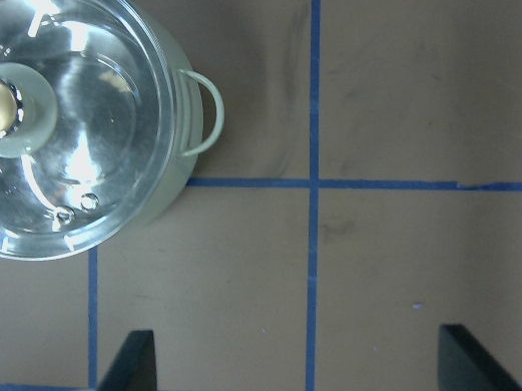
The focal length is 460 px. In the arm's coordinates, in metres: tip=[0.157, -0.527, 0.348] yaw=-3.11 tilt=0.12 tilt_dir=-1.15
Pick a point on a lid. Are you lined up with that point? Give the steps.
Lid: pixel (54, 99)
Going straight down, the gripper lands at: (285, 222)
Error right in the image ≈ -0.174 m
Error up in the image ≈ 0.114 m
Image right, in the arm's axes = (cos(yaw), sin(yaw)) = (cos(-3.11), sin(-3.11)) = (-1.000, -0.032)
Image up, in the arm's axes = (-sin(yaw), cos(yaw)) = (0.032, -1.000)
Move = error right · image right + error up · image up = -0.174 · (-1.000, -0.032) + 0.114 · (0.032, -1.000) = (0.178, -0.108) m
Target = tip + move = (0.157, -0.527) + (0.178, -0.108) = (0.335, -0.635) m
Distance to move = √(0.178² + (-0.108)²) = 0.208 m
Lined up (within 0.02 m)? 0.208 ≥ 0.02, so no
